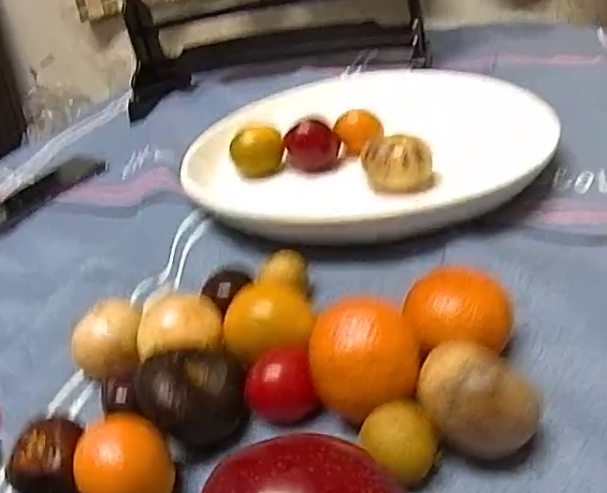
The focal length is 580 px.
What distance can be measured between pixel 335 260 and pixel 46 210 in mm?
308

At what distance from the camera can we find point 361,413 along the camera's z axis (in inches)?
7.64

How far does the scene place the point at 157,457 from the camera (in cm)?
18.4

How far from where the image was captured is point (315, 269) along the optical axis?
1.001 feet

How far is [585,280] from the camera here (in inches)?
9.99

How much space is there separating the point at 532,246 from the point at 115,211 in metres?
0.304

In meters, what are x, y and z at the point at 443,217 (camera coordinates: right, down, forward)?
(0.072, -0.016, 0.292)

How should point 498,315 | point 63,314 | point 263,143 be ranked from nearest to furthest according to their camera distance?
1. point 498,315
2. point 63,314
3. point 263,143

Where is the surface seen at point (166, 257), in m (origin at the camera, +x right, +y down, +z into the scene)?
(-0.085, 0.005, 0.351)

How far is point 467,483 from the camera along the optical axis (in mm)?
176

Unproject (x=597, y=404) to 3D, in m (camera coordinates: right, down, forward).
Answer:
(0.112, 0.055, 0.191)

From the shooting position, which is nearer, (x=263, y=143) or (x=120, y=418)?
(x=120, y=418)

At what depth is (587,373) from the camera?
20.6 centimetres

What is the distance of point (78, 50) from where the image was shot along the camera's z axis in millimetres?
1552

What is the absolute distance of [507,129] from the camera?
1.282ft

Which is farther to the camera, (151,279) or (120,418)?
(151,279)

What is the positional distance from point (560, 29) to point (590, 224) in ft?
1.625

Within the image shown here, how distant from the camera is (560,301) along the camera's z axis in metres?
0.244

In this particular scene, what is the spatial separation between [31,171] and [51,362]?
1.205 feet

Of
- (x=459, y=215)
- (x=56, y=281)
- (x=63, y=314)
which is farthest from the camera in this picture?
(x=56, y=281)

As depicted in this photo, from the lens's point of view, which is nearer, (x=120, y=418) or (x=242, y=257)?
(x=120, y=418)

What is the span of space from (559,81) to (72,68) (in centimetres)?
148.3

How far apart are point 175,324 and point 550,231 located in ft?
0.657
